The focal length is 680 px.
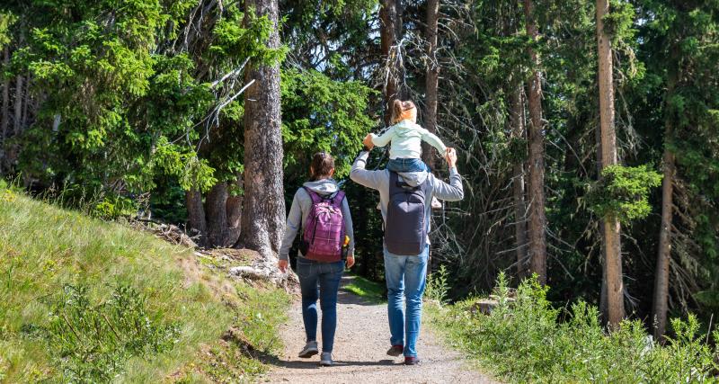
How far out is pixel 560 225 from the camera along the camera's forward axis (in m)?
21.1

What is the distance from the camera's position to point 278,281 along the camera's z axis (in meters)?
11.4

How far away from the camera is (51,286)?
5.30m

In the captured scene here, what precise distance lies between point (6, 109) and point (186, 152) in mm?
11344

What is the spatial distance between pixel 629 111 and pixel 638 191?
5.39m

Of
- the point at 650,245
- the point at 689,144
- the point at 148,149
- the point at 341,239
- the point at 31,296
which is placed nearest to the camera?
the point at 31,296

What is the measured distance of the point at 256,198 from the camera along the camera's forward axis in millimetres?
12117

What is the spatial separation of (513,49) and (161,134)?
1034 cm

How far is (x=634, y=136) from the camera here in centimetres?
1761

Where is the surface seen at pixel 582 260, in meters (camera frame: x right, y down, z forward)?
(6.87, 2.10, 20.77)

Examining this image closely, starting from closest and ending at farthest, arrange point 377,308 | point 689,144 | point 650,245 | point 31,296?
point 31,296 → point 377,308 → point 689,144 → point 650,245

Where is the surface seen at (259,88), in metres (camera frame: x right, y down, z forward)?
(-1.80, -1.86, 12.13)

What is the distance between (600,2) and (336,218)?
12.9m

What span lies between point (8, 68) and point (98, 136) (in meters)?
1.34

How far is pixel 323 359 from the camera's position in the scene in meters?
6.20

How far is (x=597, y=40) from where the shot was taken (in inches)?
655

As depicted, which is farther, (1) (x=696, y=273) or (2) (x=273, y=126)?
(1) (x=696, y=273)

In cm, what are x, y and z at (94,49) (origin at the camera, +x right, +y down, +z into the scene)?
(-351, -189, 895)

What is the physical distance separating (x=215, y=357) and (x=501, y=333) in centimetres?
279

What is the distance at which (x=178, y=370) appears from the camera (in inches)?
196

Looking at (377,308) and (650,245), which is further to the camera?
(650,245)

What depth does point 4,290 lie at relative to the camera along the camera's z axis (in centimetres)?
488

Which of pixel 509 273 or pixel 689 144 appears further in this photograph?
pixel 509 273
